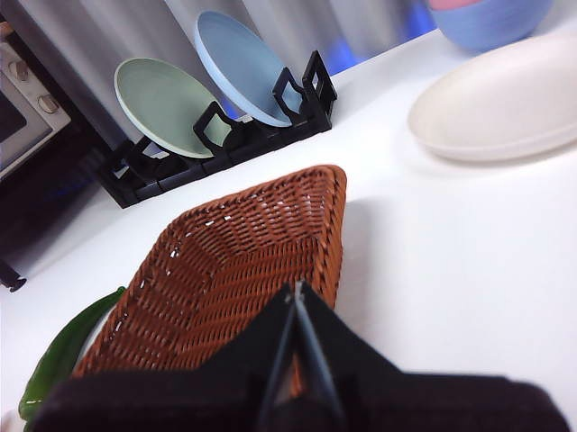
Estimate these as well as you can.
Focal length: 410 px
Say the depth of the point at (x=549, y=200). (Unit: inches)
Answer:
11.8
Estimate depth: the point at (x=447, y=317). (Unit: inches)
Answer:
10.5
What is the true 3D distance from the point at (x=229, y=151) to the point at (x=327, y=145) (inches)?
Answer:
6.8
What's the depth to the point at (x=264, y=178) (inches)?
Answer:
21.9
